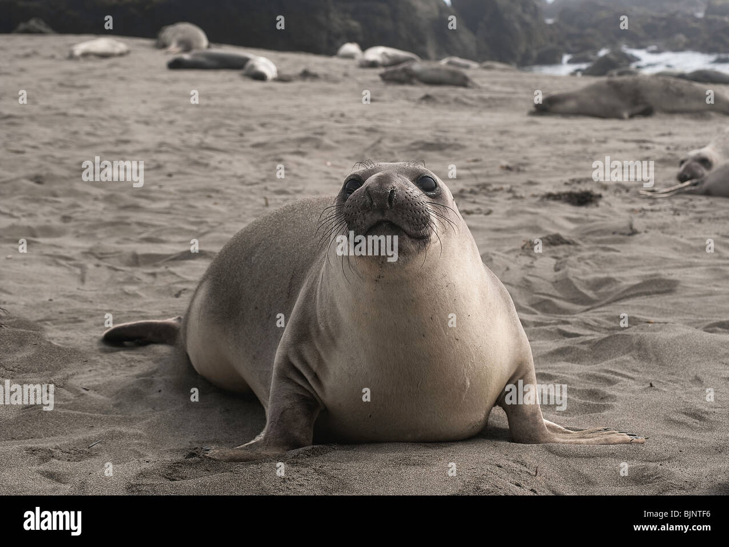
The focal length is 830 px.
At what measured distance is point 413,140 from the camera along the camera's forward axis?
894 cm

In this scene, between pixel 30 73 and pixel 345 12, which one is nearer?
pixel 30 73

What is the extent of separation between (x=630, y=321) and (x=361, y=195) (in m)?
2.14

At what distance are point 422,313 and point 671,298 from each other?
235 centimetres

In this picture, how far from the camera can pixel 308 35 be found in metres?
23.6

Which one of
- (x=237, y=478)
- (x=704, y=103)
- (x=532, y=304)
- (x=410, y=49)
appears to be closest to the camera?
(x=237, y=478)

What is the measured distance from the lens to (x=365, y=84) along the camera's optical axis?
1415 centimetres

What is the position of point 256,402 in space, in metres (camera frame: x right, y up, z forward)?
(-0.45, -0.53, 3.46)

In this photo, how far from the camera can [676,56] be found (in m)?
33.7

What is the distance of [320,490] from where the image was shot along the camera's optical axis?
2.27m

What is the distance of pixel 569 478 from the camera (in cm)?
242

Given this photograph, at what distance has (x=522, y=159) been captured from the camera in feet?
27.1

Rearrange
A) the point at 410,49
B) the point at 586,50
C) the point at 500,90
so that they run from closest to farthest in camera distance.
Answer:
the point at 500,90 < the point at 410,49 < the point at 586,50

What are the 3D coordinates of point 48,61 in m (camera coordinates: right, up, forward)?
(-5.40, 3.63, 14.31)

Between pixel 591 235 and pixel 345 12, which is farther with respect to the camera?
pixel 345 12

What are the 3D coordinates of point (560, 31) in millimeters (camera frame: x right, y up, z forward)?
(9430, 11601, 40034)

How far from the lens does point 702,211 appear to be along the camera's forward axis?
6.37 m

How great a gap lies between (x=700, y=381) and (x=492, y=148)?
578cm

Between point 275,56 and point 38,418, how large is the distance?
15732mm

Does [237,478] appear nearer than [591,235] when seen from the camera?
Yes

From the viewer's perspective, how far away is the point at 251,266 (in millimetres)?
3529

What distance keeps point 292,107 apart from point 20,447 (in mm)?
8864

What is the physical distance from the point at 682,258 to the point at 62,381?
3.61 m
